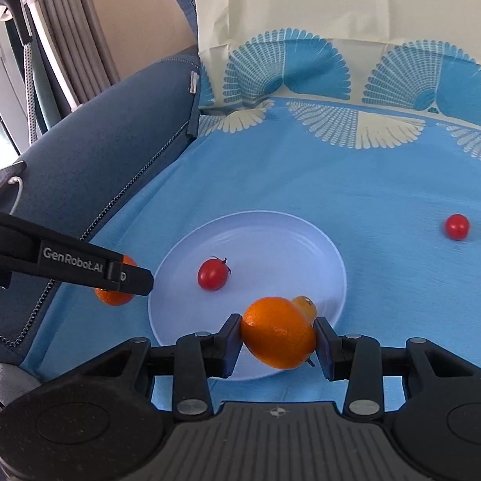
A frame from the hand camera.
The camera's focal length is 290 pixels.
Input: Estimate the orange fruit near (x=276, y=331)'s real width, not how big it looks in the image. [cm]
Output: 2.9
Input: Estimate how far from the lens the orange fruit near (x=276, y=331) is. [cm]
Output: 12.0
